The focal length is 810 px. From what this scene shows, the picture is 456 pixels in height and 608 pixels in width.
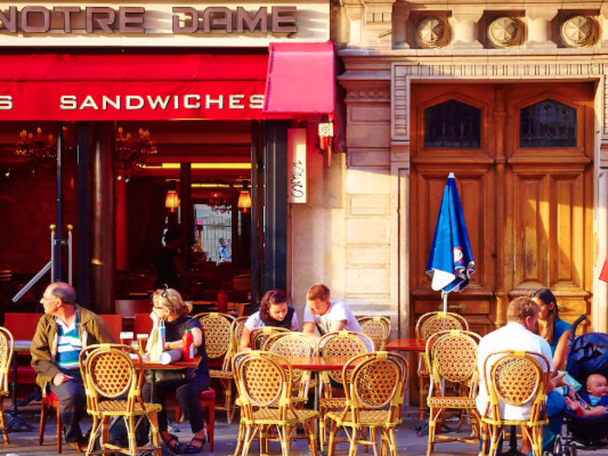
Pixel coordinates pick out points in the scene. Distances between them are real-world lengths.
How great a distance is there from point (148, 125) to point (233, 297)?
3.22m

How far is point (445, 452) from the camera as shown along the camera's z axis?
7.22m

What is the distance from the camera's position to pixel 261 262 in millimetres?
9328

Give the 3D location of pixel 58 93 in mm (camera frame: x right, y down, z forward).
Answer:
(-2673, -1467, 8820)

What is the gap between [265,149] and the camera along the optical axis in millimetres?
9148

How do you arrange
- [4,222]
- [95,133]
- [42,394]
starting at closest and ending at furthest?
1. [42,394]
2. [95,133]
3. [4,222]

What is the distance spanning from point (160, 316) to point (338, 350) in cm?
162

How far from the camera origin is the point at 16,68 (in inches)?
352

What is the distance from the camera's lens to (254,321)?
796cm

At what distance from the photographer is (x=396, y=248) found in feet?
29.9

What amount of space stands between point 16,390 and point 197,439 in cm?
223

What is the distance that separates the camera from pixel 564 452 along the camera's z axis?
648 centimetres

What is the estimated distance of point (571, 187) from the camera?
940 cm

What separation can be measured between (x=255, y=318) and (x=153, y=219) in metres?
13.8

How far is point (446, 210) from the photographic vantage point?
28.4 ft

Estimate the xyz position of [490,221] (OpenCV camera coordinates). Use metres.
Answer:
(2.18, -0.07, 9.46)

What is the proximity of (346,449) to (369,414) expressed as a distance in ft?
3.45

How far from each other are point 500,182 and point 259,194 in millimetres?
2807

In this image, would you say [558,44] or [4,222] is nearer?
[558,44]

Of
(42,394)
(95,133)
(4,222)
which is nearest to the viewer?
(42,394)

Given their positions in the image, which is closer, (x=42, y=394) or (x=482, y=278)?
(x=42, y=394)

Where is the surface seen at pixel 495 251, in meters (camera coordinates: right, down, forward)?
(2.24, 0.27, 9.46)

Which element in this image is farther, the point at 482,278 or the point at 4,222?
the point at 4,222
